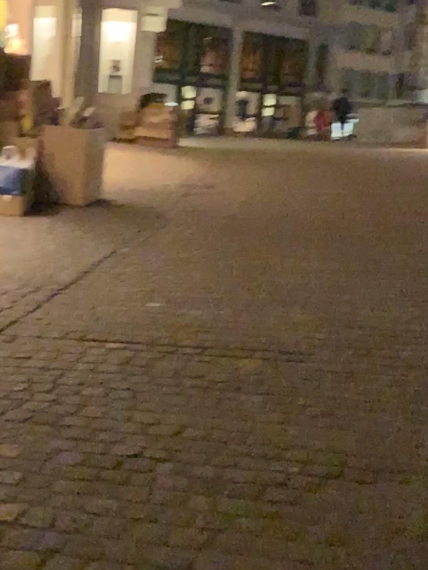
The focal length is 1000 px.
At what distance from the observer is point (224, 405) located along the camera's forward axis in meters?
3.61

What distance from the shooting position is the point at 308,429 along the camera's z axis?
11.1 ft

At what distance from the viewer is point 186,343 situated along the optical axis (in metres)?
4.31

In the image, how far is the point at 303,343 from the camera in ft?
14.2

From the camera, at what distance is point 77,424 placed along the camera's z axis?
341cm

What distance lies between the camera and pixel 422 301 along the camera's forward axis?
501 centimetres

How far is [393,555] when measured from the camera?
8.41 ft

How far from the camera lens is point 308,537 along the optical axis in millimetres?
2652

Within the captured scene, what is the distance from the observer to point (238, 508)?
2.81 m
